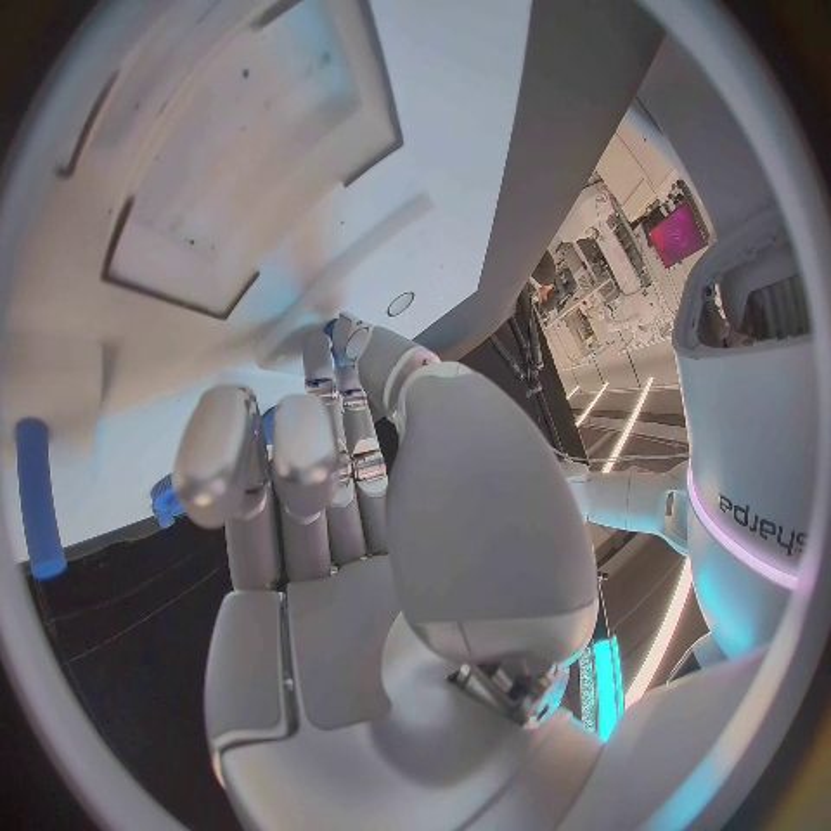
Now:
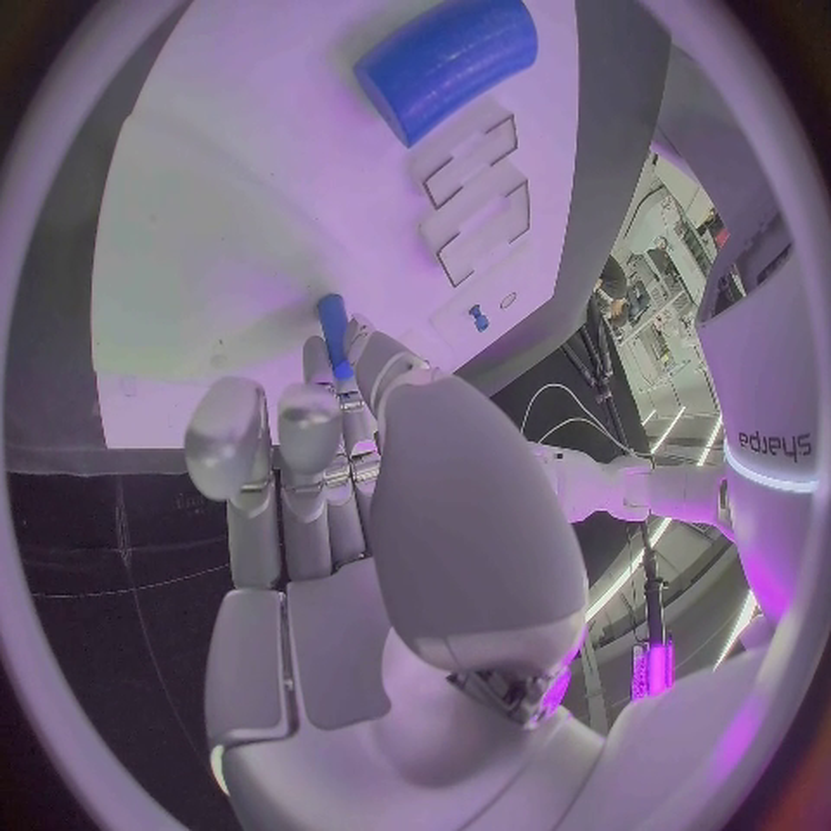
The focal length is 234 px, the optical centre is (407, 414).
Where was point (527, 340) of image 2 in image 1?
[445, 340]
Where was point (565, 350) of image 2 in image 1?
[492, 342]
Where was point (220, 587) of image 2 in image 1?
[139, 643]
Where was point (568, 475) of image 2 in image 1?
hidden
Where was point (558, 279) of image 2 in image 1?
[487, 267]
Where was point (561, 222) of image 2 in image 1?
[498, 172]
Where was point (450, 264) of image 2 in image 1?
[184, 274]
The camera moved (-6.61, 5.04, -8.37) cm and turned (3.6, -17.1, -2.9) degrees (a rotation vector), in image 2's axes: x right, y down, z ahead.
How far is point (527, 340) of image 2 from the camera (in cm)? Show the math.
In image 1: (445, 340)
Lens distortion: too large to triangulate
Depth by eye ≈ 42.0 cm
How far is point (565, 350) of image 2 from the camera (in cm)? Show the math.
In image 1: (492, 342)
Lens distortion: too large to triangulate
Depth by eye ≈ 65.7 cm
